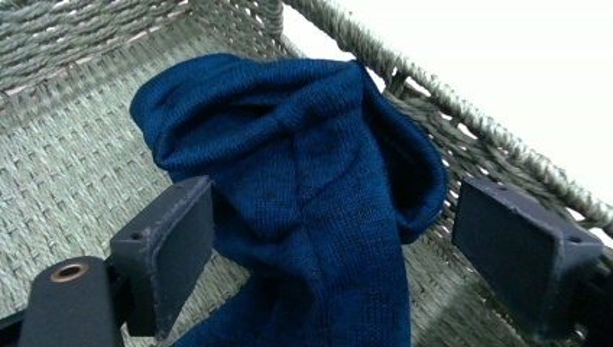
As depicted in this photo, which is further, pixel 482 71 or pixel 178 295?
pixel 482 71

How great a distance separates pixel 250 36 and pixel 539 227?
0.220 metres

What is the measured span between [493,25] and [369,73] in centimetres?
25.5

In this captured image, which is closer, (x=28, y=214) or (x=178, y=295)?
(x=178, y=295)

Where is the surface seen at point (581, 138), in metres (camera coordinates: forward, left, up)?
(0.253, -0.226, 0.028)

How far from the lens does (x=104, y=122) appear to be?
0.807 feet

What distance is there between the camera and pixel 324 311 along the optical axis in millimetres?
106

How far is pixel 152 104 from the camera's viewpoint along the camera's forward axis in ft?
0.520

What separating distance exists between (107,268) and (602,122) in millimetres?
356

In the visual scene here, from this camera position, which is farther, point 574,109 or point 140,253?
point 574,109

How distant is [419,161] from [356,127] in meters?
0.042

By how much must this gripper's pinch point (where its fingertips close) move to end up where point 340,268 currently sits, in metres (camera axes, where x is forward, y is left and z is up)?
(-0.012, -0.001, -0.024)

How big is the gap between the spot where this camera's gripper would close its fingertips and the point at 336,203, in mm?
5

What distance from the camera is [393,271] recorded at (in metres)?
0.099

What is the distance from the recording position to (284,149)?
0.120 meters

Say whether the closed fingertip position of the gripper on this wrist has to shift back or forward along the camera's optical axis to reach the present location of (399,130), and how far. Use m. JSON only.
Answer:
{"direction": "forward", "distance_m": 0.023}

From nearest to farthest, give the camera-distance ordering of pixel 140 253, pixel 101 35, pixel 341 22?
pixel 140 253, pixel 341 22, pixel 101 35

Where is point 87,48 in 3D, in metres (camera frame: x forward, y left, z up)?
(0.264, 0.185, 0.106)

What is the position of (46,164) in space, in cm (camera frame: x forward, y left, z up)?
(22.9, 19.0, 0.6)

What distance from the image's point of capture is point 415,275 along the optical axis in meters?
0.205

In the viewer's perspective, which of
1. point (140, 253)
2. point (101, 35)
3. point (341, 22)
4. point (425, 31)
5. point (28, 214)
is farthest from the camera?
point (425, 31)

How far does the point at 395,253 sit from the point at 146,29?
298mm

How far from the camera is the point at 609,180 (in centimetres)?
23.6

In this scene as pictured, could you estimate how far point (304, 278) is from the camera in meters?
0.101

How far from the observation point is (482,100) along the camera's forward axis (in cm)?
26.7

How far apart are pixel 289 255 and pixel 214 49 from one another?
9.30 inches

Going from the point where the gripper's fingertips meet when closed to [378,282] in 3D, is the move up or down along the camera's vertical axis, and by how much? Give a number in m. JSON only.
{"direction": "down", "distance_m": 0.028}
